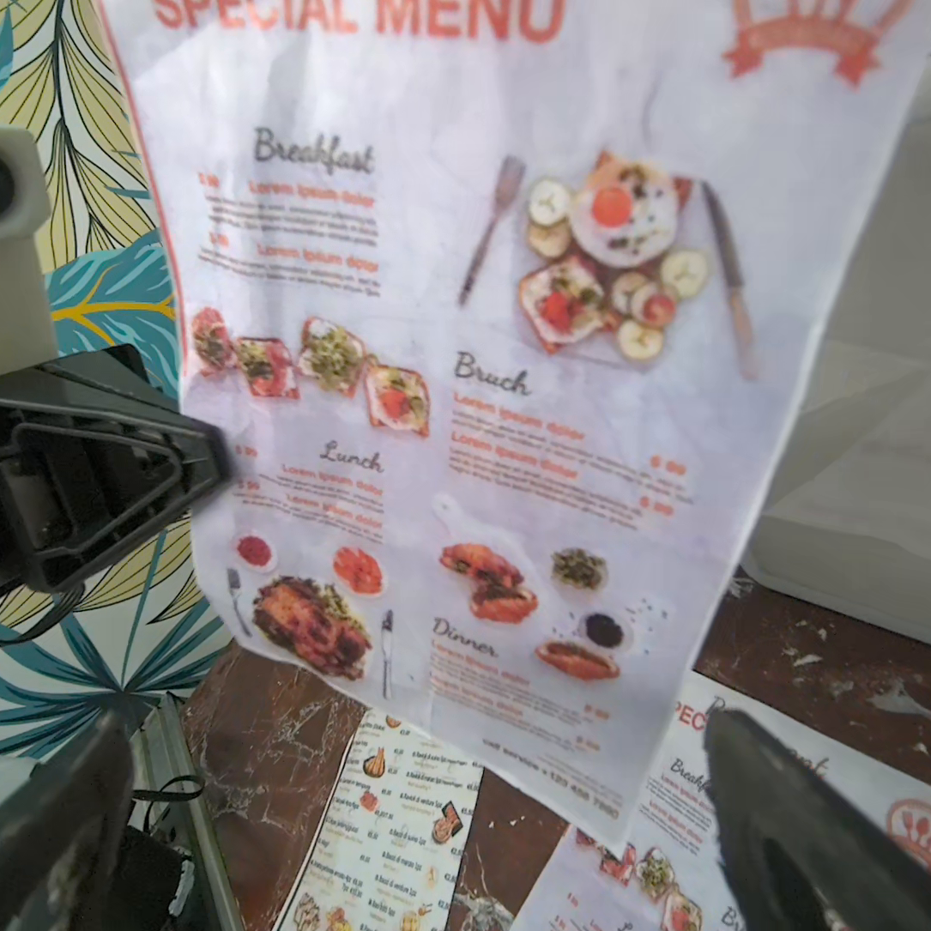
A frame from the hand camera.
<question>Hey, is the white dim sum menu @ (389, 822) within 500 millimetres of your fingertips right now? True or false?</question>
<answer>true</answer>
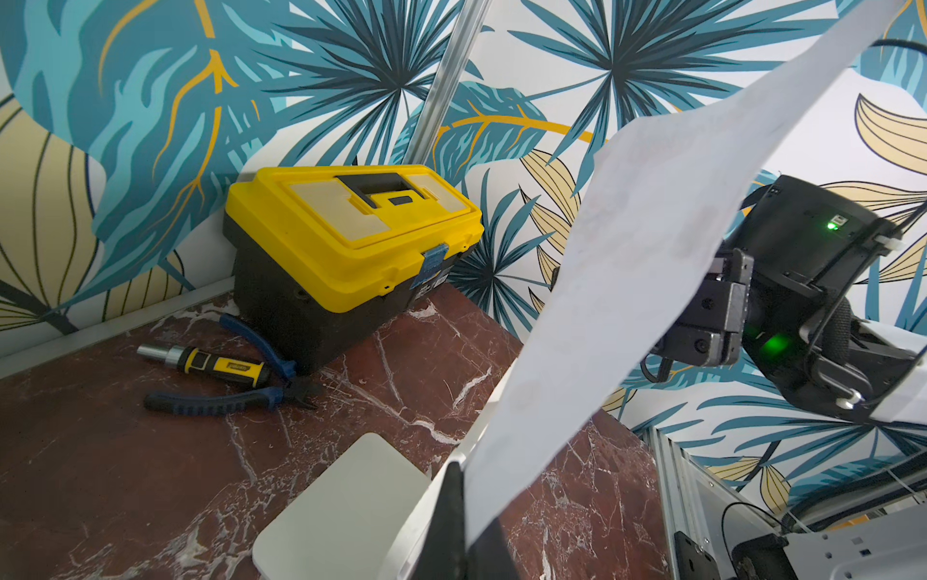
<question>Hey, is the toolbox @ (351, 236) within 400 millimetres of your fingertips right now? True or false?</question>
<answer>true</answer>
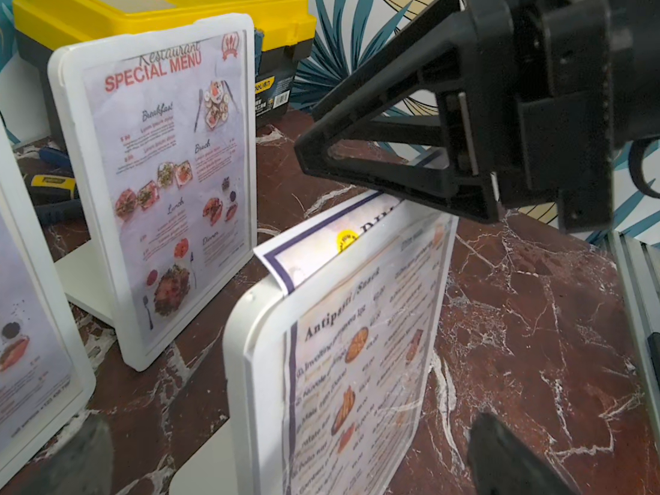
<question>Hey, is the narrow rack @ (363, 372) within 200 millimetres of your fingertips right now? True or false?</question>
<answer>true</answer>
